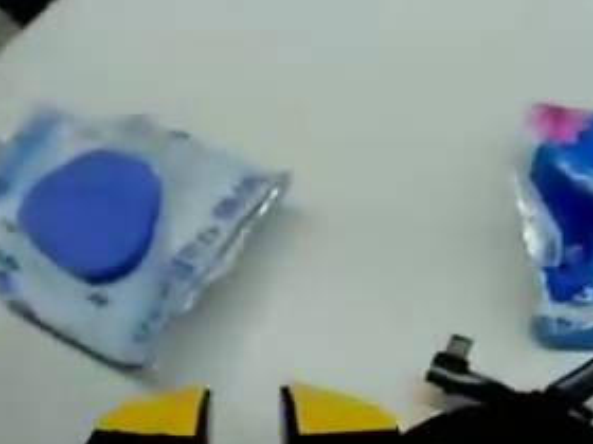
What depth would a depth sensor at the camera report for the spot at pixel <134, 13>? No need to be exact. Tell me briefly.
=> Somewhere near 412 millimetres.
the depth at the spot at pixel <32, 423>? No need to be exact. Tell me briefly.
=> Roughly 158 millimetres from the viewpoint.
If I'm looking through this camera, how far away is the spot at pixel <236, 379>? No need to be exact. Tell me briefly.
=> About 157 millimetres from the camera.
